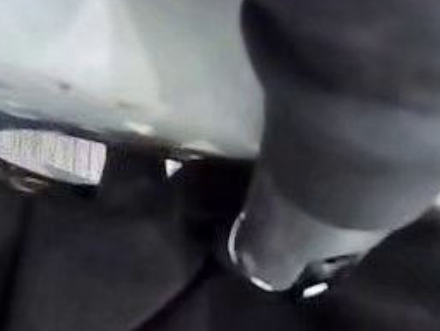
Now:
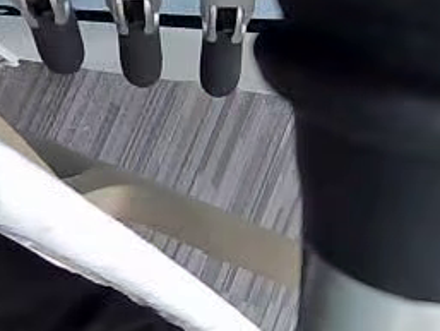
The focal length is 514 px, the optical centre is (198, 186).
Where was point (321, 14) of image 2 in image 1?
on the gripper
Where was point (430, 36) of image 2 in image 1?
on the gripper
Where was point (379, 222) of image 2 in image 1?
on the gripper
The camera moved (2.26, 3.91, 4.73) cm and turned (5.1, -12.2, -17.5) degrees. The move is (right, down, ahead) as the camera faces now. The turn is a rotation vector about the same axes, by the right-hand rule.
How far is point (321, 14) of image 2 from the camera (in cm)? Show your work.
Match in image 1: it moves with the camera, so can't triangulate
Estimated depth ≈ 5.5 cm
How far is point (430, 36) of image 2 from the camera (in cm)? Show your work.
Match in image 1: it moves with the camera, so can't triangulate
Estimated depth ≈ 4.9 cm
